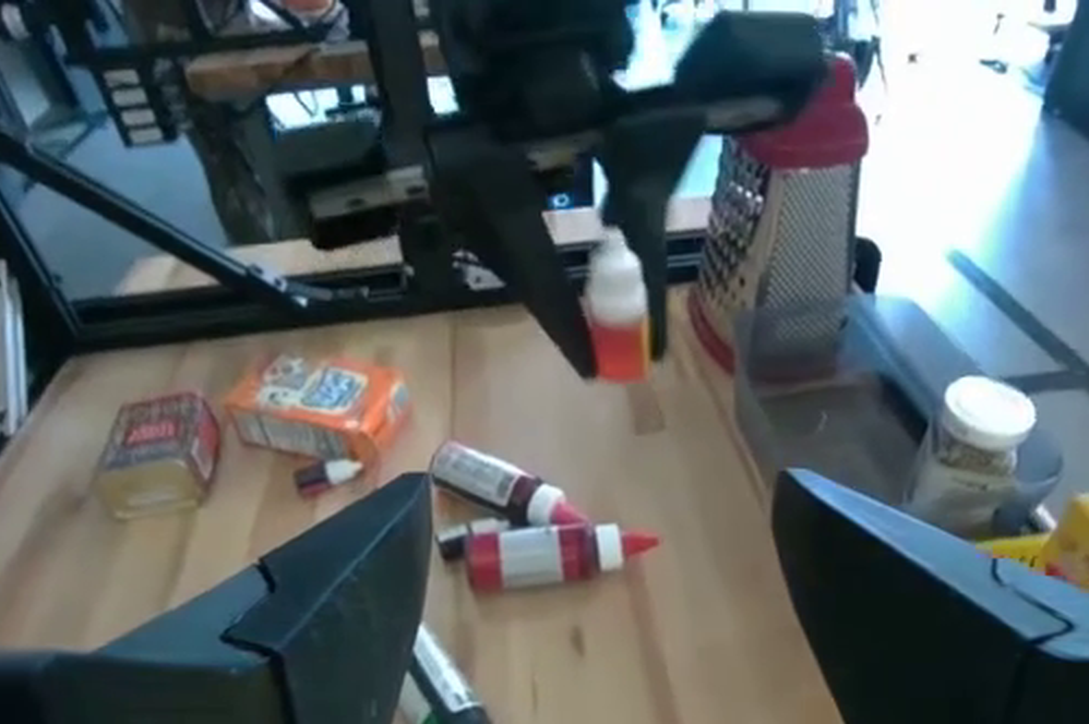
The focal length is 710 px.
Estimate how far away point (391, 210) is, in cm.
24.8
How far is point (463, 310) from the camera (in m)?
0.70
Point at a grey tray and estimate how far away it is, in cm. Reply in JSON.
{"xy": [906, 360], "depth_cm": 53.7}
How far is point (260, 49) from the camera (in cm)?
148.4
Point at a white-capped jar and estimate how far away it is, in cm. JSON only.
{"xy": [976, 439], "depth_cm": 37.6}
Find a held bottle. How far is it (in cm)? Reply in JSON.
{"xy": [616, 308], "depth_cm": 21.0}
